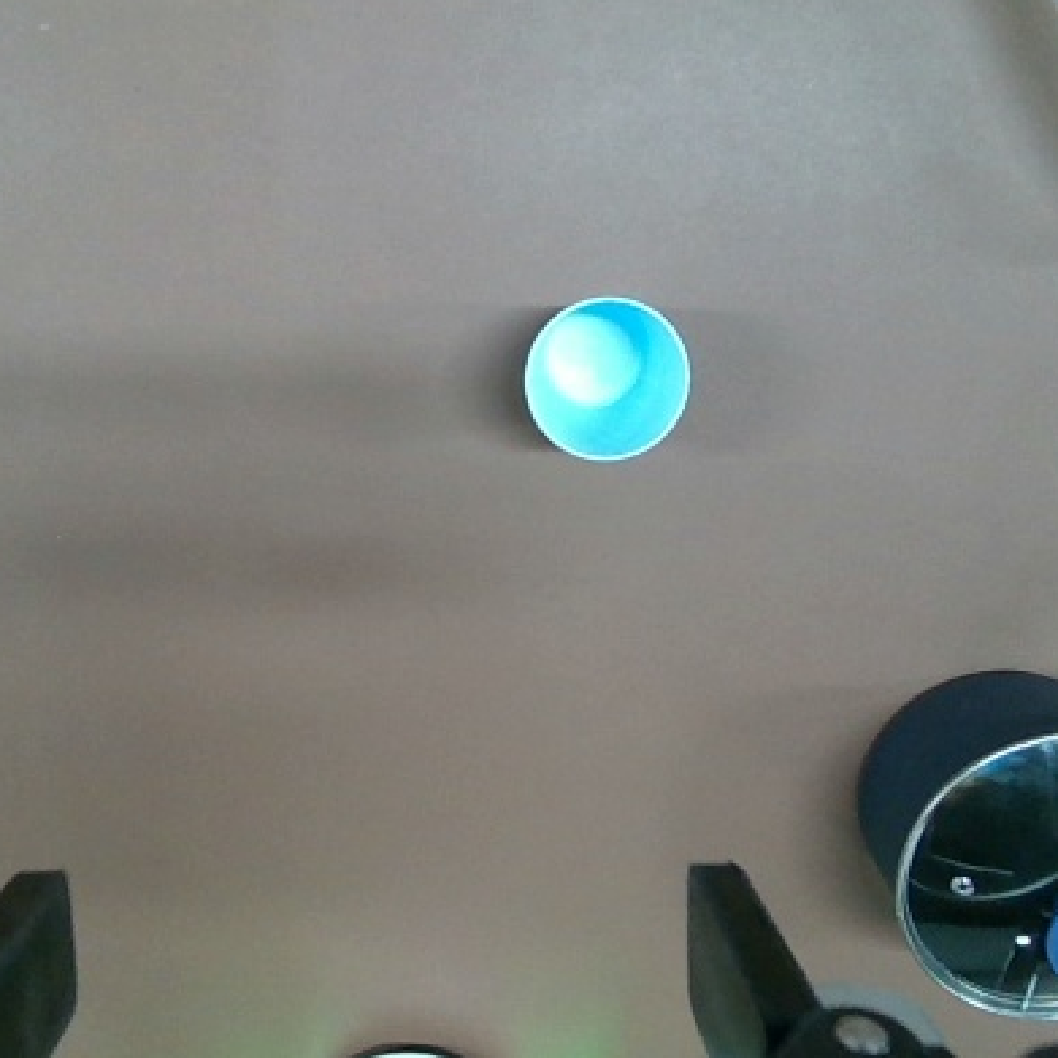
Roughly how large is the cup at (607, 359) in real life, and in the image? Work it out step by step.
Real span ≈ 8.5 cm
Opposite edges: (607, 299), (607, 461)
Span in the image = 461 − 299 = 162 px
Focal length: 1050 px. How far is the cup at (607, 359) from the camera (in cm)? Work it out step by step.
Depth = focal length × real span / span in the image = 1050 × 8.5 / 162 = 55.1 cm
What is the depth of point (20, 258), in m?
0.575
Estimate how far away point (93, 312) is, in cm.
58.1
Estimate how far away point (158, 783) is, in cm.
65.1
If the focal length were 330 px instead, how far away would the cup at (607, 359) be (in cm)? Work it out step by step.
Depth = focal length × real span / span in the image = 330 × 8.5 / 162 = 17.3 cm
